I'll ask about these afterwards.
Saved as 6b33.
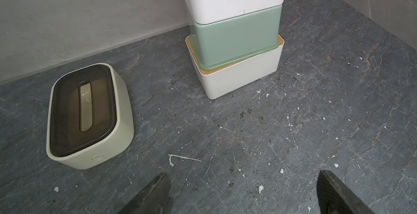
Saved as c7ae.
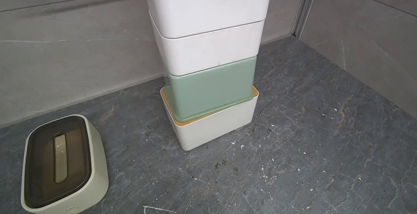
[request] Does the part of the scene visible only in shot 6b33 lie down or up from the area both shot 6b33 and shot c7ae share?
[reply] down
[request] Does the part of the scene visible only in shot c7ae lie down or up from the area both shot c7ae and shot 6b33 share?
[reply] up
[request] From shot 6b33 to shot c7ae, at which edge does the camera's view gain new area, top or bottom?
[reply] top
